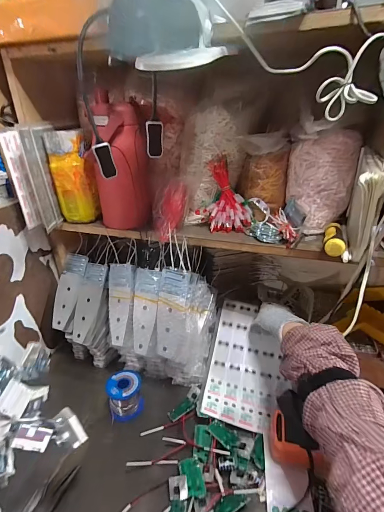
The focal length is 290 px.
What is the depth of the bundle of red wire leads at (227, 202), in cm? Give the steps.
Opposite edges: (223, 155), (223, 232)
Real size ≈ 13.6 cm
Size in pixels = 232 − 155 = 77 px
Depth = focal length × real size ÷ size in pixels = 290 × 13.6 ÷ 77 = 51.2 cm
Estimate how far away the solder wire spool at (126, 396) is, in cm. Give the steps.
Opposite edges: (124, 370), (124, 421)
Real size ≈ 9.6 cm
Size in pixels = 421 − 370 = 51 px
Depth = focal length × real size ÷ size in pixels = 290 × 9.6 ÷ 51 = 54.6 cm
